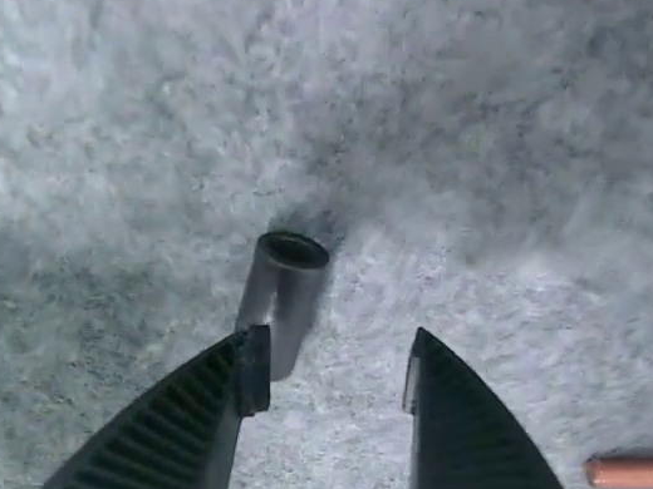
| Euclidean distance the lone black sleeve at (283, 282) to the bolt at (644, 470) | 5.1 inches |
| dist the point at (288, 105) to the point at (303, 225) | 1.2 inches |
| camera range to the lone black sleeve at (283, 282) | 5.1 inches |
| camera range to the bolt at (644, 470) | 6.8 inches |
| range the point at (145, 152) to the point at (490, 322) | 3.9 inches |
